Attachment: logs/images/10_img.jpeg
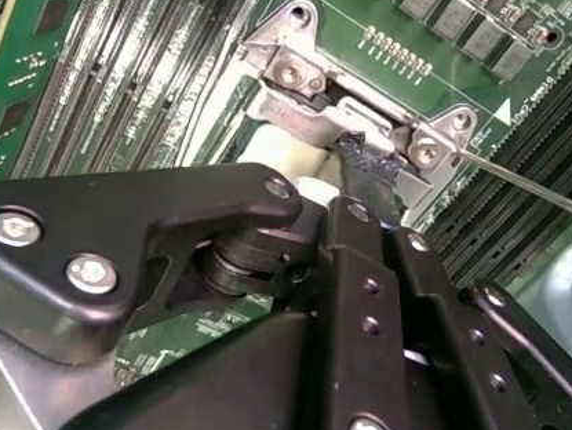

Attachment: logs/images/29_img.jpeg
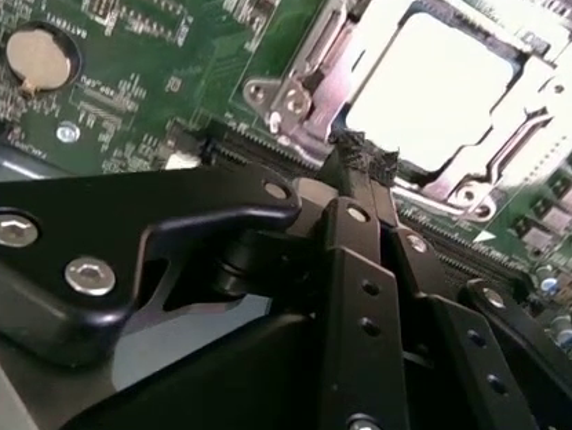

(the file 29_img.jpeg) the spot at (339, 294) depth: 0.09 m.
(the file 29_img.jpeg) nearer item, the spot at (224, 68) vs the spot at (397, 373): The spot at (397, 373).
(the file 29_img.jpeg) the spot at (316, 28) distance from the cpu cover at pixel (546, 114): 0.08 m.
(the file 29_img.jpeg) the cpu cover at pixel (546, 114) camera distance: 0.17 m.
